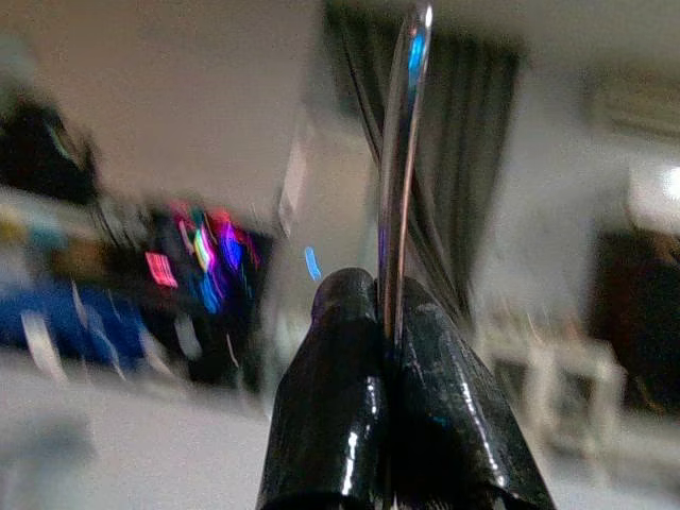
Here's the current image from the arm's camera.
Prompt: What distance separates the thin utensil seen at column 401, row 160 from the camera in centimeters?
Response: 5.8

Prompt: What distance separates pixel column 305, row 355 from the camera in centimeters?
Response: 6.5

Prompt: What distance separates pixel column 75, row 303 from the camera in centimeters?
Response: 93.0

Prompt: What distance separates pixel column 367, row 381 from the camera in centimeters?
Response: 5.9

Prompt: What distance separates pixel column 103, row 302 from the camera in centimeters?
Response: 96.1

